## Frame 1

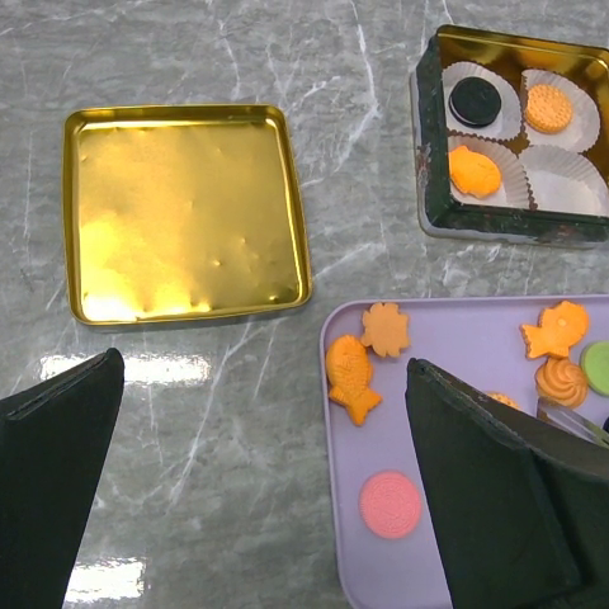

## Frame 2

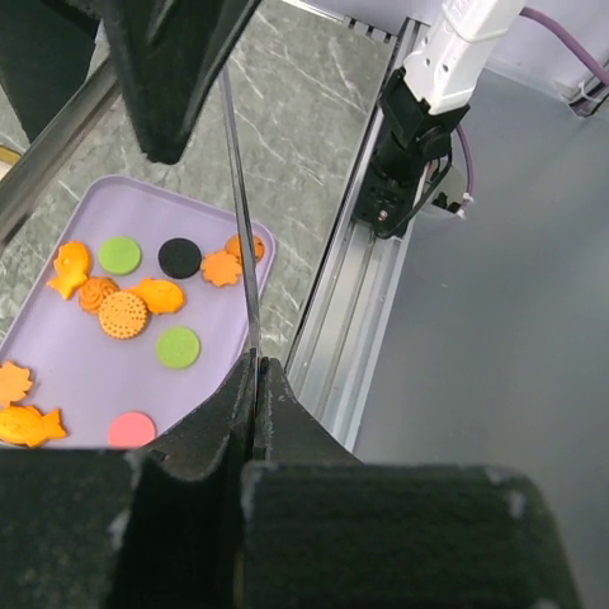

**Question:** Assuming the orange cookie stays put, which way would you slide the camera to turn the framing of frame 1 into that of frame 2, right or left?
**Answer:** right

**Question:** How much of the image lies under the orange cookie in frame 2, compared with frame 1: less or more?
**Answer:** less

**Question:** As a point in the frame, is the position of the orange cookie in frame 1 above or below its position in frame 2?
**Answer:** above

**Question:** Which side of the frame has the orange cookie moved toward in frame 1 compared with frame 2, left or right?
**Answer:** right

